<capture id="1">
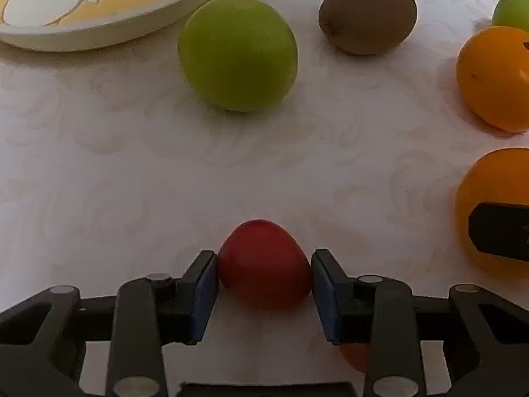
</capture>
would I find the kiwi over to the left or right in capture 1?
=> right
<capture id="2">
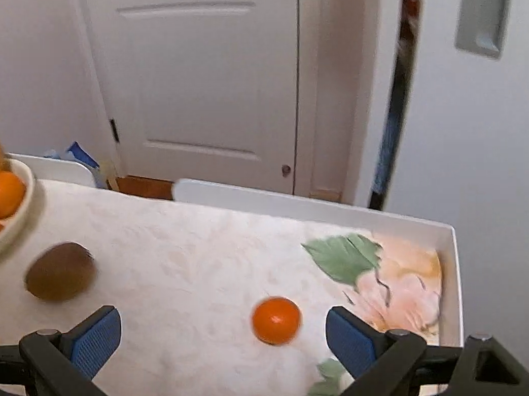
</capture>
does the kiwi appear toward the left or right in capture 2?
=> left
